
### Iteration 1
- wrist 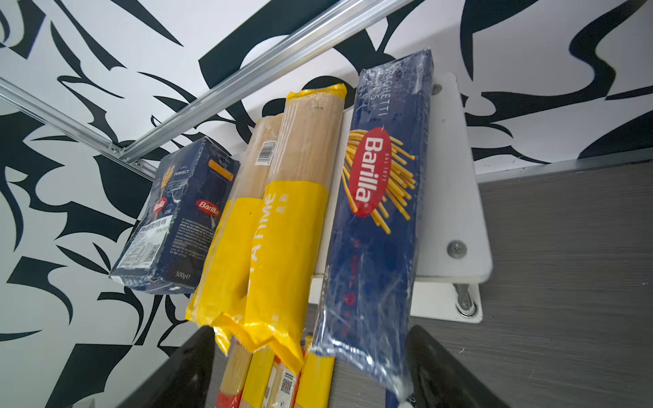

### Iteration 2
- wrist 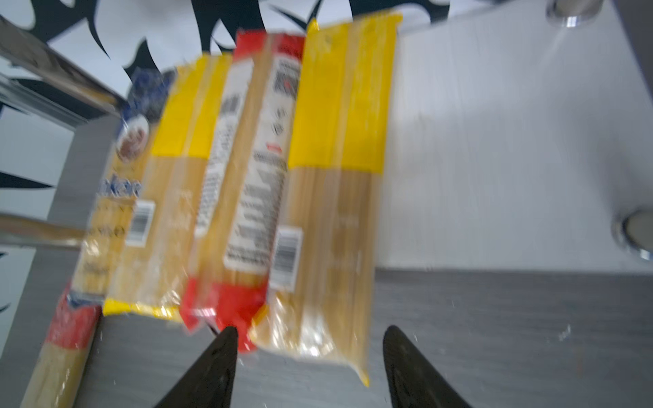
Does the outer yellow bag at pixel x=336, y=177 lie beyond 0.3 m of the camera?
No.
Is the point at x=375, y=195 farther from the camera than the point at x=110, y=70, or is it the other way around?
point at x=110, y=70
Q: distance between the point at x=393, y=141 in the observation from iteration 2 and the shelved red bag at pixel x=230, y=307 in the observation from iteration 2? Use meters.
0.171
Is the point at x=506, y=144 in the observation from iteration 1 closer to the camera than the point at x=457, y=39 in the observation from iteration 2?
No.
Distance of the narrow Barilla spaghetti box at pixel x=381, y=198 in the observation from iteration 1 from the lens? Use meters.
0.177
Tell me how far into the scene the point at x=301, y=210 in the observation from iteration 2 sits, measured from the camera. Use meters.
0.162
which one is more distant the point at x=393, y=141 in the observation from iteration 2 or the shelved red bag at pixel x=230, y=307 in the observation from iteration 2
point at x=393, y=141 in the observation from iteration 2
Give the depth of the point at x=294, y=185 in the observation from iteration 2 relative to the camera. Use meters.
0.169
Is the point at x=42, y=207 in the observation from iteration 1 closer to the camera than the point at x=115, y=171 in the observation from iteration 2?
No.
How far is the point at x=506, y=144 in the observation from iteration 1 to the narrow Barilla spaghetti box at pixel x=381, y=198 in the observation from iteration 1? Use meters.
0.429
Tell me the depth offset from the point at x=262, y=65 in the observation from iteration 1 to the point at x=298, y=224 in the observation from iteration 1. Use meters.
-0.163
